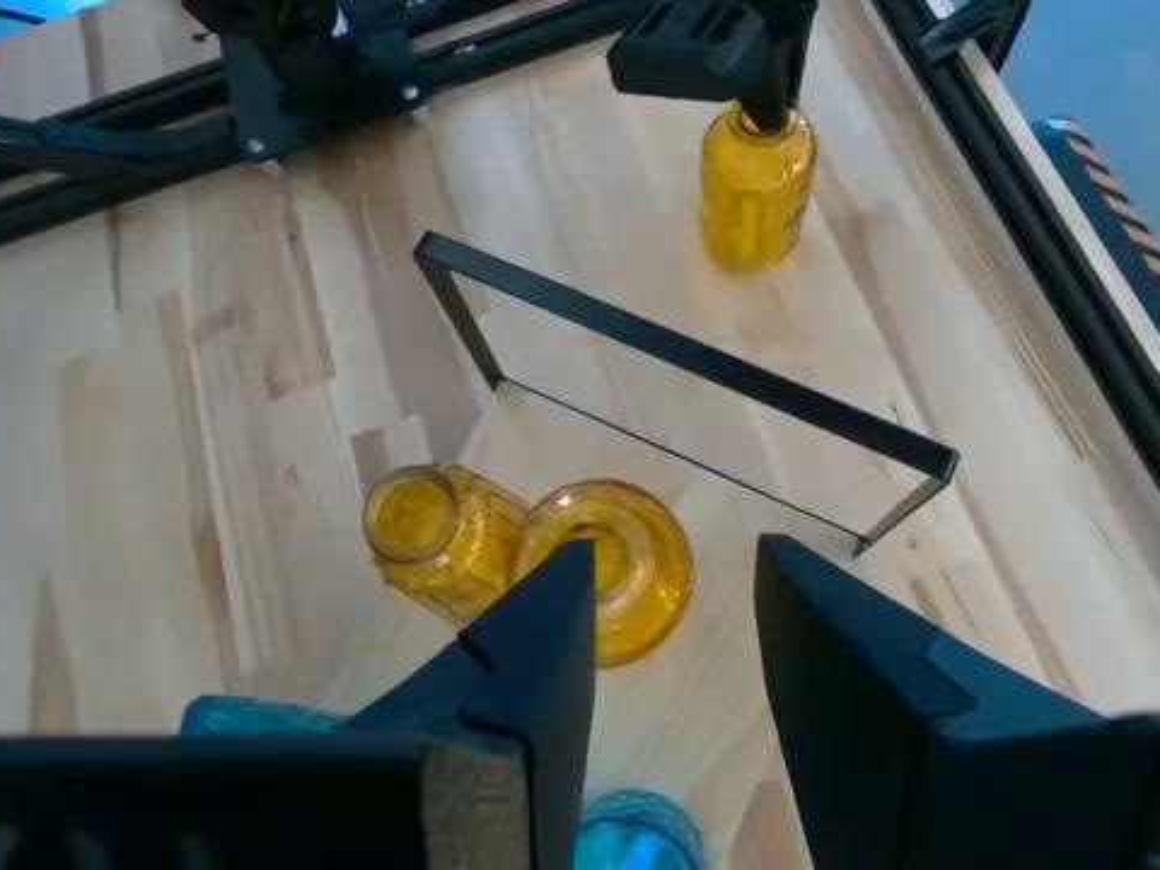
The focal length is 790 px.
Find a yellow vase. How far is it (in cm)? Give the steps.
Pixel: (605, 511)
Edges: (547, 497), (673, 627)
Apparent size = √((673 − 547)² + (627 − 497)²) = 181 px
Real size ≈ 6.8 cm
Distance = focal length × real size / apparent size = 790 × 6.8 / 181 = 29.7 cm
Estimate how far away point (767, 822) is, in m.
0.38
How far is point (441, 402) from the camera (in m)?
0.46
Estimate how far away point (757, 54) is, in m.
0.30
